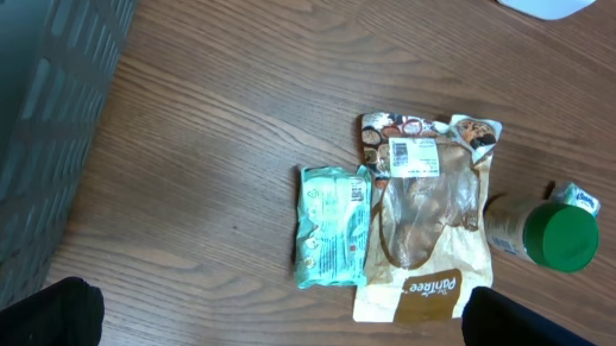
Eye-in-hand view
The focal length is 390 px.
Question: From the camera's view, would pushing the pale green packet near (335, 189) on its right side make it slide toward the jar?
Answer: no

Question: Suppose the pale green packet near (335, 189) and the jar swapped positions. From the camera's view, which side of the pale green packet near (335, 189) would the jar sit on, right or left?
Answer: left

